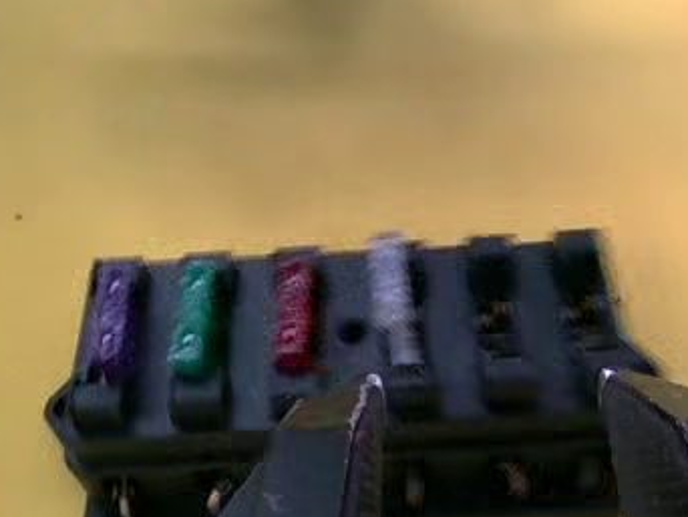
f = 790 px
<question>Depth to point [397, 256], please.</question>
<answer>approximately 14.3 centimetres</answer>
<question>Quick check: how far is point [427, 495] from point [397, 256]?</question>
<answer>approximately 4.4 centimetres</answer>
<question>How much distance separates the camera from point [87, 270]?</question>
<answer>approximately 17.8 centimetres</answer>
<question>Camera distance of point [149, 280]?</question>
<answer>approximately 14.9 centimetres</answer>
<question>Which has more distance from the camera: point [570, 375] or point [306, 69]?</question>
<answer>point [306, 69]</answer>
